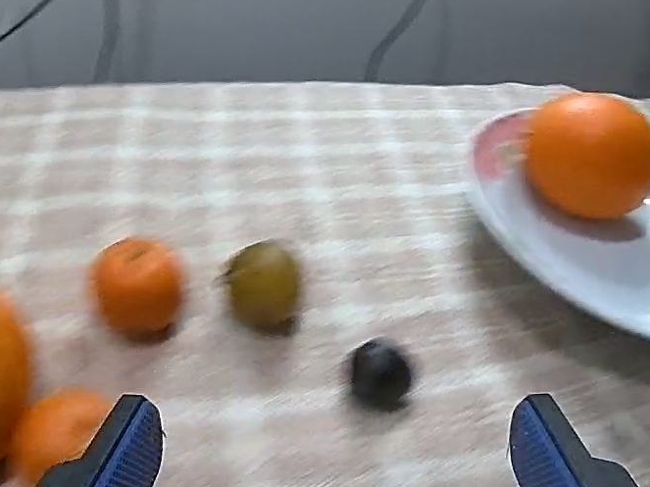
Prompt: If the robot exchanged the positions of the greenish fruit at column 266, row 284 and the dark plum, would the greenish fruit at column 266, row 284 appear on the right or left of the dark plum?
A. right
B. left
Response: A. right

Prompt: Would choosing the dark plum be an error if the request was for whichever of the dark plum and the greenish fruit at column 266, row 284 is further right in the image?
A. no
B. yes
Response: A. no

